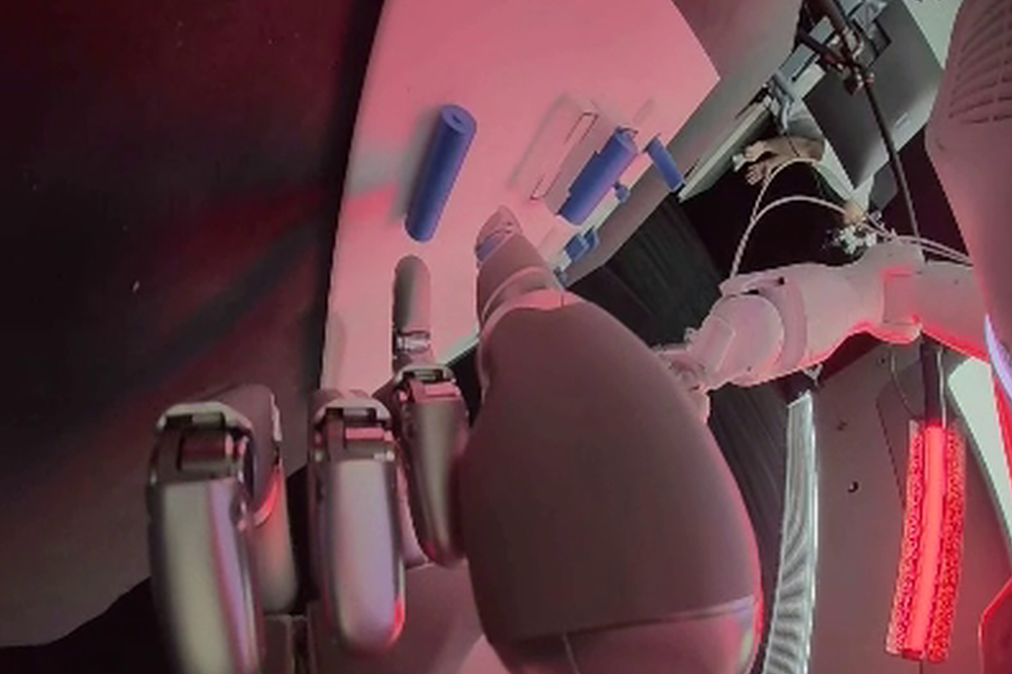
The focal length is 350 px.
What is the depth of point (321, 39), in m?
0.07
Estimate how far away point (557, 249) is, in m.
0.35
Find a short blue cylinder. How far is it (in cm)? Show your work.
Location: (452, 139)
Edge pixels: (416, 240), (461, 109)
Span in pixels = sqrt((461 - 416)**2 + (240 - 109)**2) = 139 px
Physical span ~ 4.8 cm
Depth = focal length * physical span / span in pixels = 350 * 4.8 / 139 = 12.1 cm
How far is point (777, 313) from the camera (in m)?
0.32
